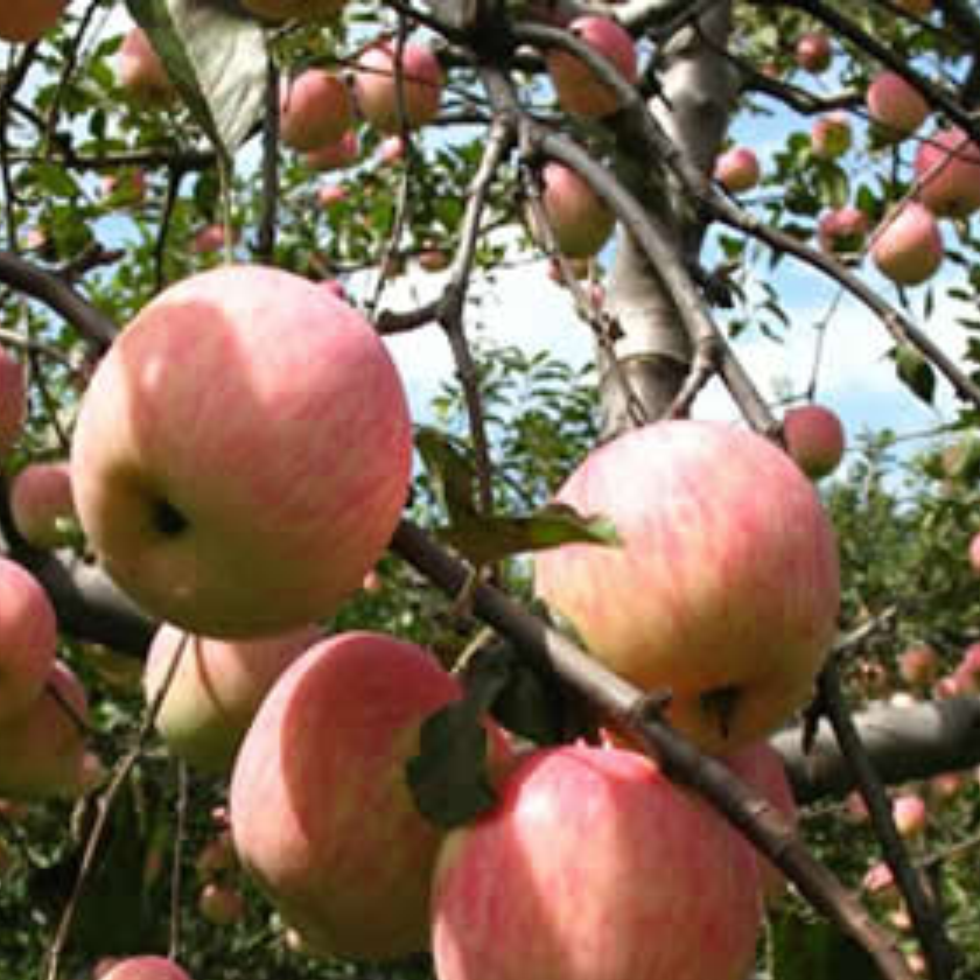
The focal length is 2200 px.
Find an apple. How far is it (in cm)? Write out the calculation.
Location: (243, 453)
Edges: (208, 635), (278, 271)
Size in pixels = sqrt((278 - 208)^2 + (635 - 271)^2) = 371 px
Physical size ≈ 9.0 cm
Distance = focal length * physical size / size in pixels = 2200 * 9.0 / 371 = 53.4 cm
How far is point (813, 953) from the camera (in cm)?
52.6
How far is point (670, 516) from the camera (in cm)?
56.5
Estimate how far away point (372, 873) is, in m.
0.582
